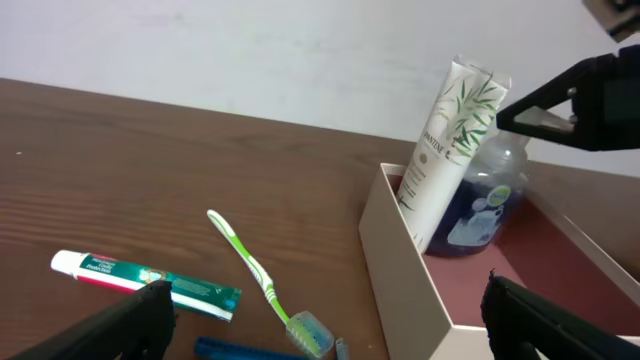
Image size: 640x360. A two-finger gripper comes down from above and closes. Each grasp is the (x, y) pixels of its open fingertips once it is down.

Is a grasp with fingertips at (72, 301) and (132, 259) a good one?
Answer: Yes

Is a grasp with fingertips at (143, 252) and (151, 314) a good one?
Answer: Yes

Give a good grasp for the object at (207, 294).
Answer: [[135, 308], [159, 268]]

